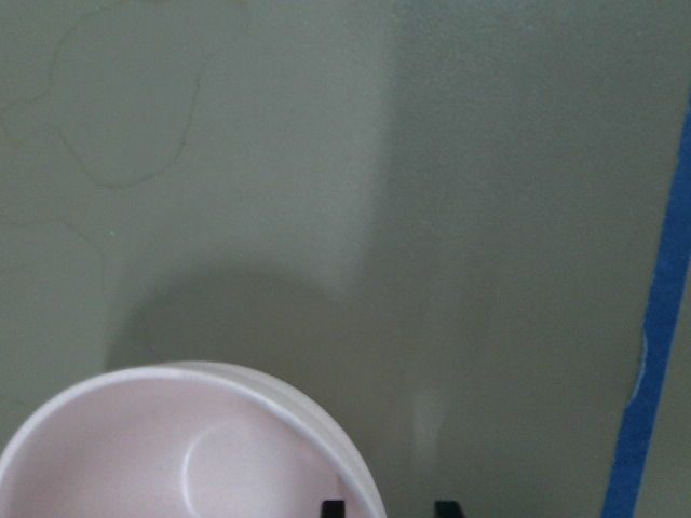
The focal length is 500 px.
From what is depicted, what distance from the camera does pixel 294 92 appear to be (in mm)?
177

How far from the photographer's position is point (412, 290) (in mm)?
174

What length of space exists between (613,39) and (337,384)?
14.7 centimetres

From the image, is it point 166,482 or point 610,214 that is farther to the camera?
point 166,482

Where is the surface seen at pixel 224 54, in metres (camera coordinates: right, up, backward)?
(-0.044, 0.073, -0.180)

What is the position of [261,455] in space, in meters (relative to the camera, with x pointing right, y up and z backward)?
(-0.031, -0.072, -0.181)

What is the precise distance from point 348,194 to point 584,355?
3.80 inches

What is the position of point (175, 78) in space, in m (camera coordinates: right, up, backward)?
(-0.063, 0.066, -0.183)

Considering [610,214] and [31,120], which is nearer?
[610,214]

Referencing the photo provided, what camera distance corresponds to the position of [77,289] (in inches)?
7.68

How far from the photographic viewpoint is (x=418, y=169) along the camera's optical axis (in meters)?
0.171

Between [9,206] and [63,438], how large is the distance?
97mm

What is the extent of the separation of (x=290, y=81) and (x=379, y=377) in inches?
4.32

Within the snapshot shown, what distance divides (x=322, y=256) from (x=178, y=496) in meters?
0.104

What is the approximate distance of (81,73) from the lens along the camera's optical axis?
7.46 inches

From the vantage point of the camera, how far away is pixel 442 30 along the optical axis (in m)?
0.167

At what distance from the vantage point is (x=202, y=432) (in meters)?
0.181

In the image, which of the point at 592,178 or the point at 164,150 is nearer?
the point at 592,178

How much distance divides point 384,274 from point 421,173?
0.122ft

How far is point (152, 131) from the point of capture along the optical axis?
186mm

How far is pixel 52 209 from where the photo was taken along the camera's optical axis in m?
0.195
